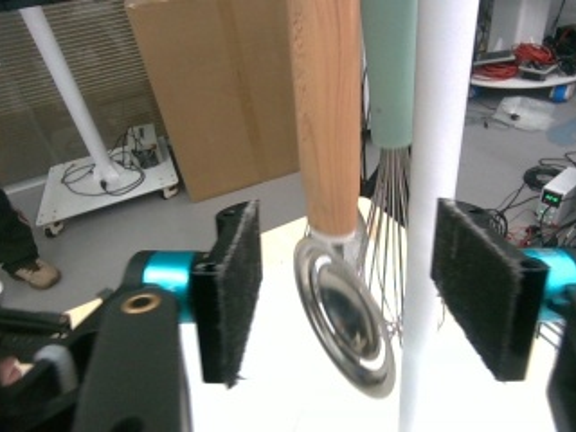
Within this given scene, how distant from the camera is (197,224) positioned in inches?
70.53

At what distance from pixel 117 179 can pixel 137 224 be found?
0.349 metres

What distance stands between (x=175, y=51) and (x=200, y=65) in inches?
4.37

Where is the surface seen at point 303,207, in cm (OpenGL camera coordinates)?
(7.3, 3.8, -180.9)

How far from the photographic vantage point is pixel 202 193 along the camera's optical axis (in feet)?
6.346

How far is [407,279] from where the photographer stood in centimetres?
19.1

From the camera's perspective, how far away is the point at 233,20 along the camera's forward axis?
157.8 centimetres

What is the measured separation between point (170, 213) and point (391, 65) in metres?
1.835

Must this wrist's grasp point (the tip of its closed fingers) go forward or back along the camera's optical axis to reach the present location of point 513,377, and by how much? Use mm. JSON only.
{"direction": "back", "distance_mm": 41}

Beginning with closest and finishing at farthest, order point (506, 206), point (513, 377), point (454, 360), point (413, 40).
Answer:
point (513, 377), point (413, 40), point (454, 360), point (506, 206)

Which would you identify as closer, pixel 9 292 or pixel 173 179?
pixel 9 292

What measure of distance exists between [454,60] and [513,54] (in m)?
2.698

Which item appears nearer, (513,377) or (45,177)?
(513,377)

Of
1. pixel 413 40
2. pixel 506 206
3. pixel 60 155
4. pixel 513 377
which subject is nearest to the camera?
pixel 513 377

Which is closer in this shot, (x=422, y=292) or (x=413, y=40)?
(x=413, y=40)

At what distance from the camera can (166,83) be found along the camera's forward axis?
1.620 m

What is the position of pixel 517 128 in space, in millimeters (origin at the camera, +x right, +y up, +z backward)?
(1264, 481, -2079)

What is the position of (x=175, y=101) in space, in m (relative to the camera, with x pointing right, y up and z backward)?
(-0.472, 0.483, -1.672)

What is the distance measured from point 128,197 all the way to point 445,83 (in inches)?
77.14

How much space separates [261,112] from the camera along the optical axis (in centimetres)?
182.9

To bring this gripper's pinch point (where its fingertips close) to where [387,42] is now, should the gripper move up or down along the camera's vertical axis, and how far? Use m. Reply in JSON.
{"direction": "up", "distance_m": 0.076}

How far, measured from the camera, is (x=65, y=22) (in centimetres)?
195.9

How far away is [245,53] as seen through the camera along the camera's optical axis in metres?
1.663

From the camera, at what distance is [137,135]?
2.183m

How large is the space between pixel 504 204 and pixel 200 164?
135.7 centimetres

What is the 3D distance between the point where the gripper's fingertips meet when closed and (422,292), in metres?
0.097

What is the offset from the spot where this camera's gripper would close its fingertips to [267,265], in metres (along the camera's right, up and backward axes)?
(-0.044, -0.066, -0.461)
